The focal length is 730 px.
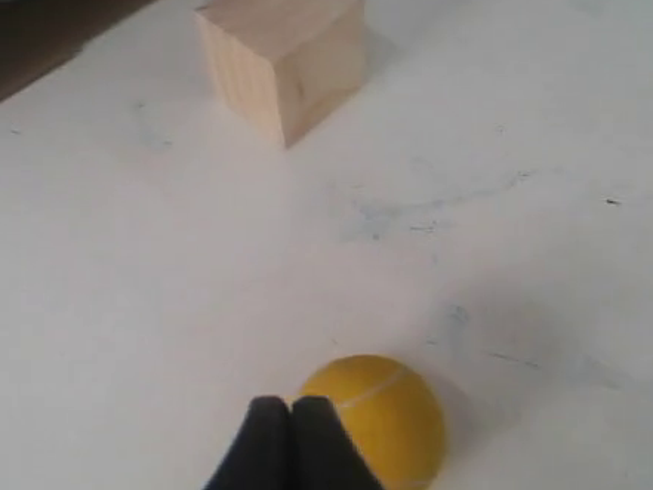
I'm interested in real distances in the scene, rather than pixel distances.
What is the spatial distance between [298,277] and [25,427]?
13.8 cm

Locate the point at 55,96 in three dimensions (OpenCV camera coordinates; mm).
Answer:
(-159, -87, 423)

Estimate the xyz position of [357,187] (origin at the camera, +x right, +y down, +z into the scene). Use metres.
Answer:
(0.016, -0.030, 0.374)

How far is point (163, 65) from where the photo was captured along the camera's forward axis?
1.419ft

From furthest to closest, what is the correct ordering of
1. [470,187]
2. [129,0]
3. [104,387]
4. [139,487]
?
[129,0]
[470,187]
[104,387]
[139,487]

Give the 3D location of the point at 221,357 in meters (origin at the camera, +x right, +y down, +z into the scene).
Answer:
(-0.047, 0.051, 0.325)

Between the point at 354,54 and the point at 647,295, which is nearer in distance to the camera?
the point at 647,295

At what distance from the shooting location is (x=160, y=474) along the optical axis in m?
0.297

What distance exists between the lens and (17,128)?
0.411 m

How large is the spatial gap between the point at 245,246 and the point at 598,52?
226 millimetres

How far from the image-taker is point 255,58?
34.7cm

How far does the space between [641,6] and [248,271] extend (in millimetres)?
277

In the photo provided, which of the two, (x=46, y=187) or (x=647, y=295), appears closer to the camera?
(x=647, y=295)

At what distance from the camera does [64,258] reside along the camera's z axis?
0.359 meters

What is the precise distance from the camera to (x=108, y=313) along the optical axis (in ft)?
1.115

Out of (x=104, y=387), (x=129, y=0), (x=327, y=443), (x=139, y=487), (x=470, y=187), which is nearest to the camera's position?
(x=327, y=443)

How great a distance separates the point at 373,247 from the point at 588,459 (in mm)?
129

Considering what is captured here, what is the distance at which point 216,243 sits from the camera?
36.0 cm

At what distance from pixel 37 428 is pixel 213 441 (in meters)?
0.078

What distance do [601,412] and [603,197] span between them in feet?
0.361

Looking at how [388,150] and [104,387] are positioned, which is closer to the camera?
[104,387]

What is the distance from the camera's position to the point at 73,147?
1.313ft

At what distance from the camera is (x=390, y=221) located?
362mm
